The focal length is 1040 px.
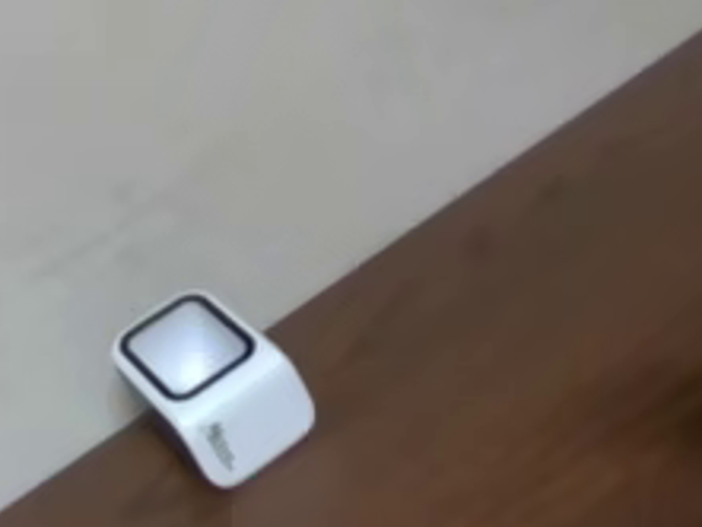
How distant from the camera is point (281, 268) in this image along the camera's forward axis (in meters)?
0.820

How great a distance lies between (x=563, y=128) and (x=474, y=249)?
188 millimetres

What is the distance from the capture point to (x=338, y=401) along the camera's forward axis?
0.707 meters

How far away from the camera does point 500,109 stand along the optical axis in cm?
90.8

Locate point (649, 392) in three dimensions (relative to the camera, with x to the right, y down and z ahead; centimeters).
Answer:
(16.4, 7.3, 62.1)

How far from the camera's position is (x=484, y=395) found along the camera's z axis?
0.664 metres

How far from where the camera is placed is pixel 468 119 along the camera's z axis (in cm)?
89.3

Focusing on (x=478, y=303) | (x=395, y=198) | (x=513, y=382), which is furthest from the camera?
(x=395, y=198)

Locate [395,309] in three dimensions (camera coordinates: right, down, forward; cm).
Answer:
(2.9, 3.4, 78.6)

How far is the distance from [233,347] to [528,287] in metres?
0.216

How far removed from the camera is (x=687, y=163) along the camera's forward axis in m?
0.828

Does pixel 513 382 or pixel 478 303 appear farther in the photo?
pixel 478 303

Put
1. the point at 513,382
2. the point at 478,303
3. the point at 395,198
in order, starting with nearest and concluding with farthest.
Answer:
the point at 513,382 < the point at 478,303 < the point at 395,198

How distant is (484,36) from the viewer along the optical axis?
883mm

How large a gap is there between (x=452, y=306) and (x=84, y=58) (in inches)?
12.37

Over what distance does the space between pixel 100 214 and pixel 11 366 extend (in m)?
0.127

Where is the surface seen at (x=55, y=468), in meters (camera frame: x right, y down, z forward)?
(-0.221, 0.153, 0.744)

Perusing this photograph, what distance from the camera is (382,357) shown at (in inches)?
29.00

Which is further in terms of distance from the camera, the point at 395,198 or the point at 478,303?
the point at 395,198

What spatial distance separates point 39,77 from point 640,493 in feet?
1.473

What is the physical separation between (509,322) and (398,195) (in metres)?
0.186

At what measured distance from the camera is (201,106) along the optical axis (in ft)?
2.471
